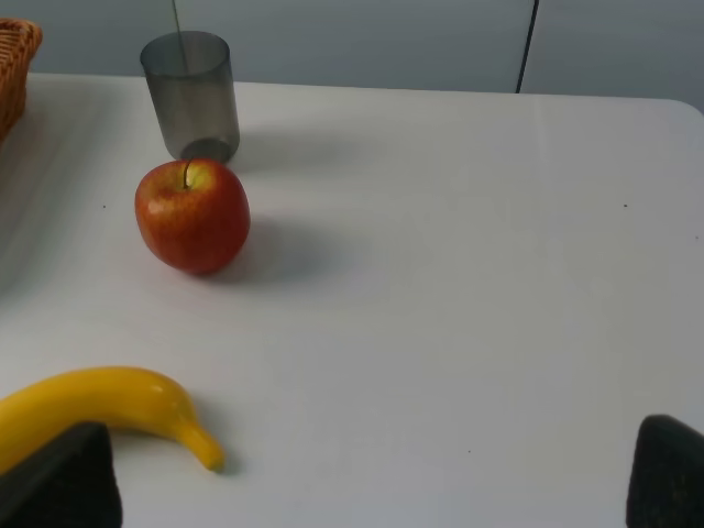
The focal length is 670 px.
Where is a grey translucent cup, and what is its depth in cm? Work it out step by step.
Position in the image: (191, 92)
Edge pixels: (151, 96), (234, 86)
Apparent size = sqrt((234 - 151)^2 + (96 - 86)^2) = 84 px
Physical size ≈ 6.5 cm
Distance = focal length * physical size / apparent size = 670 * 6.5 / 84 = 51.8 cm
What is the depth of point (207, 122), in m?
0.55
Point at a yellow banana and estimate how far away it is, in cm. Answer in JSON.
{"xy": [99, 411], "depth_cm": 38.6}
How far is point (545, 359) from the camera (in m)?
0.45
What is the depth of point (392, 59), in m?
0.75
